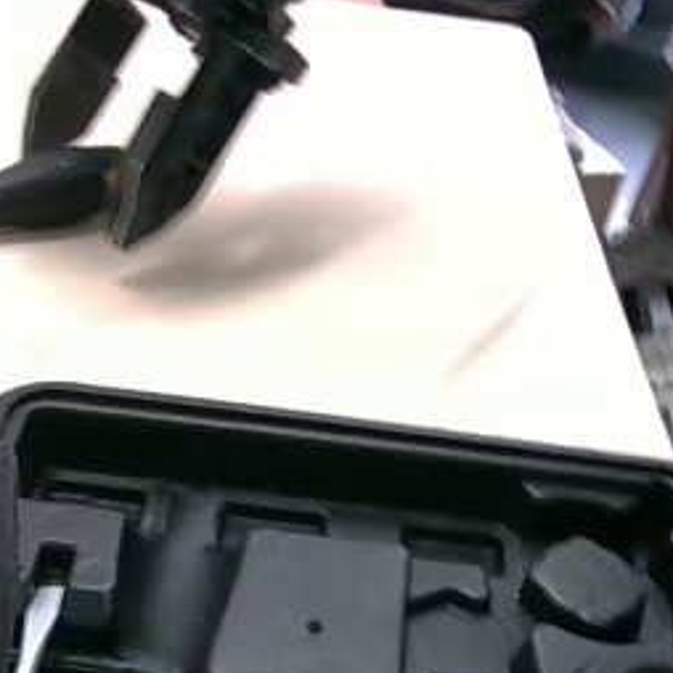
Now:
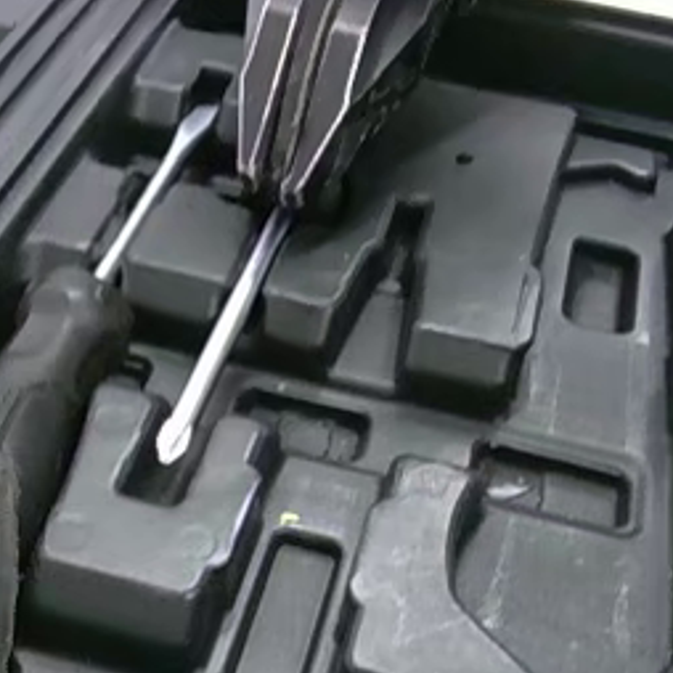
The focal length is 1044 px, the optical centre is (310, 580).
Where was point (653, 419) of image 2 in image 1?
out of view
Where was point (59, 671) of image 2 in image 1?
out of view
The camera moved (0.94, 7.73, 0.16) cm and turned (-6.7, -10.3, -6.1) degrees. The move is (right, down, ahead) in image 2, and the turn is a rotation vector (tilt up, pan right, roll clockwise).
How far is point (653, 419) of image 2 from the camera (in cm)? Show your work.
Match in image 1: out of view, so can't triangulate
Depth by eye ≈ 20.2 cm
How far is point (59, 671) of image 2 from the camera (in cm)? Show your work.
Match in image 1: out of view, so can't triangulate
Depth by eye ≈ 16.0 cm
